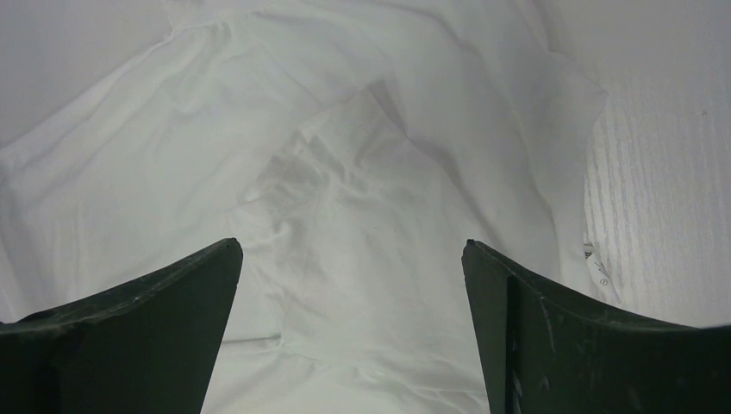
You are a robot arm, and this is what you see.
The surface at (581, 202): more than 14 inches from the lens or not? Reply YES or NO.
NO

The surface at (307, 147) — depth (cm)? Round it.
24 centimeters

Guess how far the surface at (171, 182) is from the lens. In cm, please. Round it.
30 centimeters

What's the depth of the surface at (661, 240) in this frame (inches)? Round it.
7 inches

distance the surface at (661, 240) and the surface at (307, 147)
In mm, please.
197 millimeters

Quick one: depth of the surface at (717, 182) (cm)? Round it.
16 centimeters

